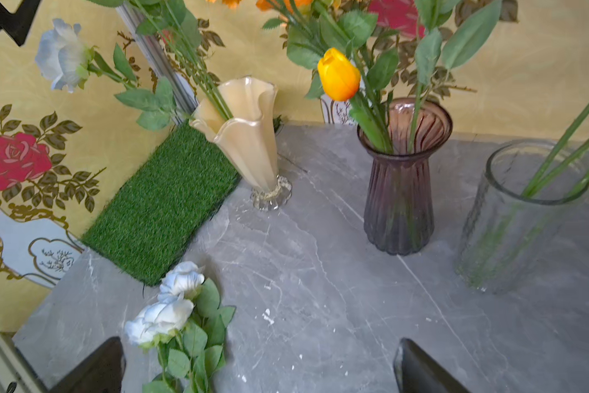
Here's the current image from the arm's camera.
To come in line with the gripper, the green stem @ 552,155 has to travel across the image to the left.
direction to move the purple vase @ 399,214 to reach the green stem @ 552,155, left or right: right
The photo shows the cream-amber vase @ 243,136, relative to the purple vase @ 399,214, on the left.
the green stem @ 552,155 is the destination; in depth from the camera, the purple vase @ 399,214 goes closer
